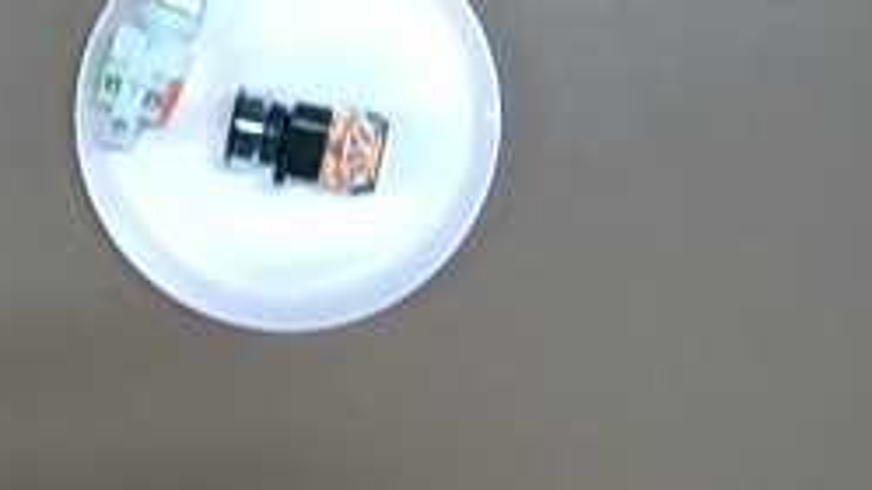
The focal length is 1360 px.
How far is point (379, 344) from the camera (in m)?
0.607
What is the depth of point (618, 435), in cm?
60.7
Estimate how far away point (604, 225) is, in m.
0.605
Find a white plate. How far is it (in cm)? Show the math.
Location: (330, 15)
Edges: (75, 117), (499, 117)
Size in the image = 499 - 75 = 424 px
Actual size: about 18.4 cm
Distance from the camera = focal length * actual size / size in the image = 1360 * 18.4 / 424 = 59.0 cm
